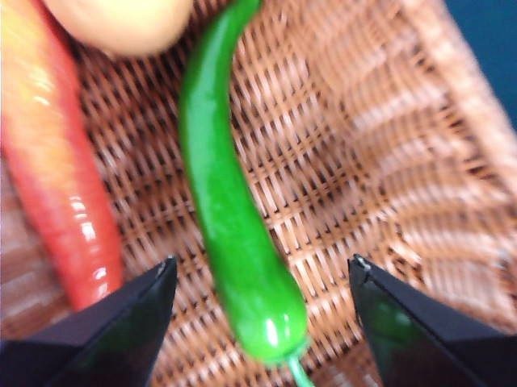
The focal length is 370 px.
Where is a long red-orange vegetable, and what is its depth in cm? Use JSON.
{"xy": [60, 178], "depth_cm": 14.3}
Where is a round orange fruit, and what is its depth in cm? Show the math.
Position in the image: (121, 20)
Edge pixels: (65, 28), (184, 28)
Span in pixels = 184 − 65 = 119 px
Real span ≈ 4.7 cm
Depth = focal length × real span / span in pixels = 370 × 4.7 / 119 = 14.6 cm
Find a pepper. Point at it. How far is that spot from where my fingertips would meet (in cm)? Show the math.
Where the fingertips would meet: at (264, 268), depth ≈ 13.3 cm
Pepper: at (230, 210), depth ≈ 14.6 cm
Forward = object depth − fingertip depth = 14.6 − 13.3 = 1.3 cm
Right of the fingertips ≈ -1.4 cm
Down from the fingertips ≈ -2.0 cm
Distance = √(forward² + right² + down²) = √(1.3² + (-1.4)² + (-2.0)²) = 2.8 cm
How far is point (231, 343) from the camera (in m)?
0.175
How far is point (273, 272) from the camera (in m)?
0.145
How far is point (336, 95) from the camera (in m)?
0.172
